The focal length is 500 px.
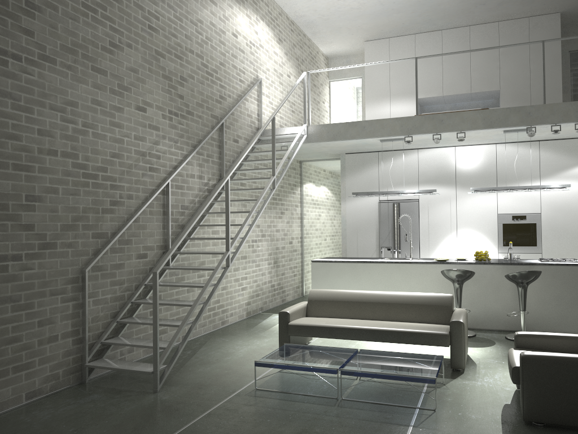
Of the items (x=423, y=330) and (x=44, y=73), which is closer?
(x=44, y=73)

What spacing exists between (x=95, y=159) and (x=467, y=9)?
857cm

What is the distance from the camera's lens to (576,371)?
12.0ft

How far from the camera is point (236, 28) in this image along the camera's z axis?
8318 millimetres

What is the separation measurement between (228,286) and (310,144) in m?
2.95

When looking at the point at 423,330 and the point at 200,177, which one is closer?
the point at 423,330

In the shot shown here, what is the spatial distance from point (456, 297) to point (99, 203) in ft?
15.9

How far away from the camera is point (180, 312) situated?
6.65 meters

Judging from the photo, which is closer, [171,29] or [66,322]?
[66,322]

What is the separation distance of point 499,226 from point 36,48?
7.69m

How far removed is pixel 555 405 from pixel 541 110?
5056mm

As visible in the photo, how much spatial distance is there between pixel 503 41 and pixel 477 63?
26.8 inches

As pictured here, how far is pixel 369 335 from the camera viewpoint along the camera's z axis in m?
5.48

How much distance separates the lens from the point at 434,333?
5.23 meters

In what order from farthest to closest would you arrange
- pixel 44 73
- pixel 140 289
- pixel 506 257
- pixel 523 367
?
pixel 506 257 > pixel 140 289 > pixel 44 73 > pixel 523 367

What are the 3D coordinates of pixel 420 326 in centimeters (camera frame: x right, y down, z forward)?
(145, 121, 553)

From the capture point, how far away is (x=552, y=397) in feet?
12.2

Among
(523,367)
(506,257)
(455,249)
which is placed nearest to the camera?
(523,367)

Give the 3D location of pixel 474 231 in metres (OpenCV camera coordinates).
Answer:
(3.39, 0.26, 9.13)

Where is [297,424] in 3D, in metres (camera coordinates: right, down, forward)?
(0.07, 1.60, 3.88)

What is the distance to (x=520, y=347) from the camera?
14.9ft

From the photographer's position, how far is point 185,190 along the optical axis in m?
6.83

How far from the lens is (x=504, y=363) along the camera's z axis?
5.53 metres
